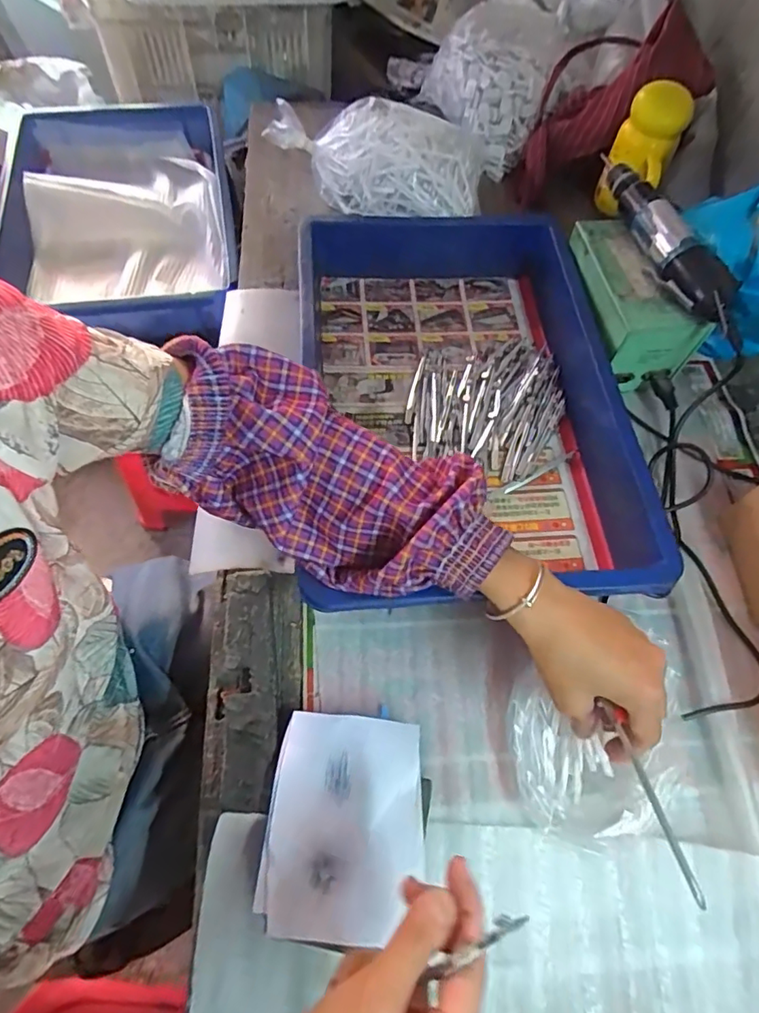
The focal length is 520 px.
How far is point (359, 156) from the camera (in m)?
0.611
